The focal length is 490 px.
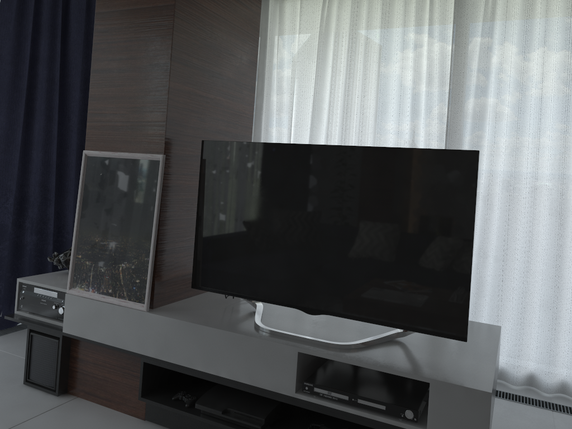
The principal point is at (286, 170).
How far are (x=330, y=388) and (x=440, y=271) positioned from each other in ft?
1.95

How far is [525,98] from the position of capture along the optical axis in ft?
9.62

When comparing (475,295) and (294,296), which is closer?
(294,296)

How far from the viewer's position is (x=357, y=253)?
78.4 inches

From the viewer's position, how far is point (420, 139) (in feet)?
10.7

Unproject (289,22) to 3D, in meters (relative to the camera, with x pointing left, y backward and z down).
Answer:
(-0.02, -3.68, -1.11)

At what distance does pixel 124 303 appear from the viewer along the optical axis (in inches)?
88.3

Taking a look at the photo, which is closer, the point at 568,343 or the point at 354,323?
the point at 354,323

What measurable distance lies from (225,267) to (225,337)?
0.34 metres

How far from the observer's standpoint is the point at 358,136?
3412 millimetres

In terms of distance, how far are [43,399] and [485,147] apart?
2.79m

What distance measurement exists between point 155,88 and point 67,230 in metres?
2.01

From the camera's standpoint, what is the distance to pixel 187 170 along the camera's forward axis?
241cm

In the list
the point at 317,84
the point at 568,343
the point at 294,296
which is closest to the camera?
the point at 294,296

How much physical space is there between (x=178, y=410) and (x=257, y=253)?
73 cm

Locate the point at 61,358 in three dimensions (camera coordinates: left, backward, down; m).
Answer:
(1.09, -2.40, 0.91)

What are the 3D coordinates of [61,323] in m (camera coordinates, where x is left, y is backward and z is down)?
(1.13, -2.48, 0.77)

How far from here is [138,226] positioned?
89.0 inches

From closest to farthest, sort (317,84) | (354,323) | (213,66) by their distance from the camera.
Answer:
(354,323)
(213,66)
(317,84)

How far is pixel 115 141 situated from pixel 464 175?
1584mm

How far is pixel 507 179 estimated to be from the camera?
297cm

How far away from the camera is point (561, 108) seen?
2.85 m

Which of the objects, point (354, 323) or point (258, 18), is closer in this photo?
point (354, 323)
